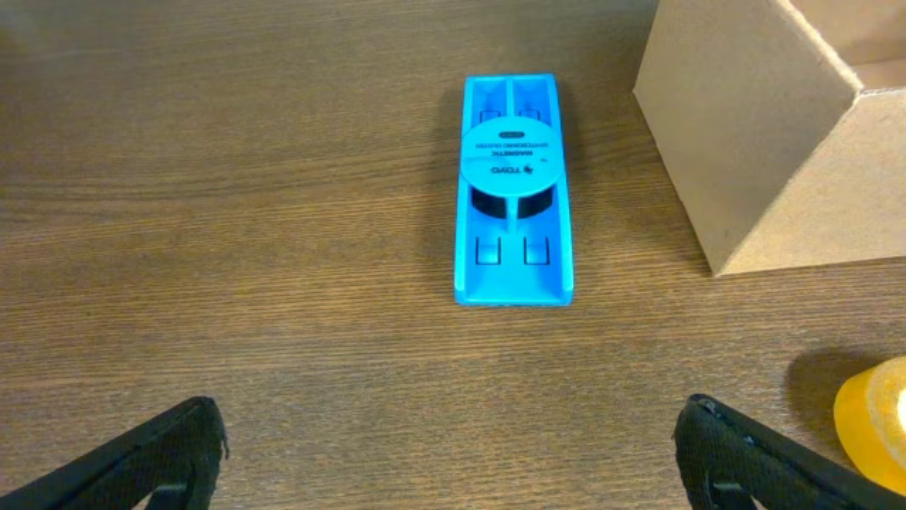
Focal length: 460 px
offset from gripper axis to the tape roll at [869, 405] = Right 14.8 centimetres, down 4.6 centimetres
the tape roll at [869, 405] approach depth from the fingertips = 5.1 centimetres
